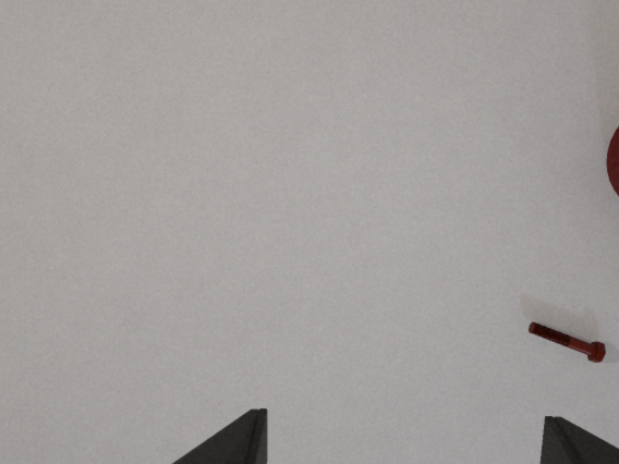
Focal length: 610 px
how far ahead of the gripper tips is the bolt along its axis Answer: 138 mm
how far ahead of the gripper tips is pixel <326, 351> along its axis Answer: 148 mm
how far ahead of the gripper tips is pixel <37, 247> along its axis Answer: 152 mm
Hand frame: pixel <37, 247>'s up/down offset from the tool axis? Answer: up: 3 mm
